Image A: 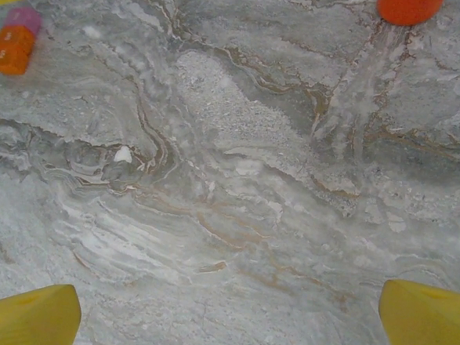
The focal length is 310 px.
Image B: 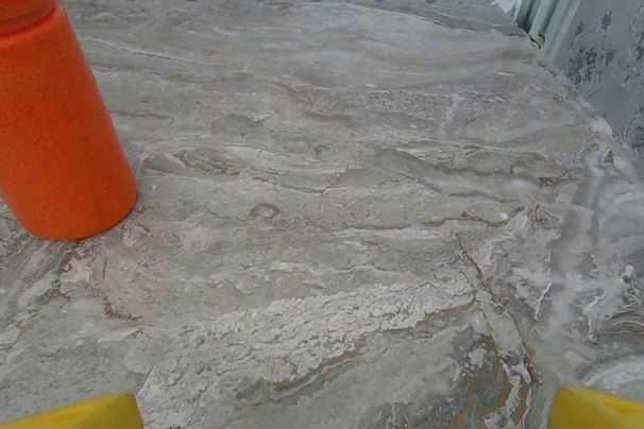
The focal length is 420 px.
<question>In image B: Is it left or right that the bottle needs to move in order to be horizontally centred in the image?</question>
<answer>right</answer>
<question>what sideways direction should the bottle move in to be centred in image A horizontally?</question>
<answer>left</answer>
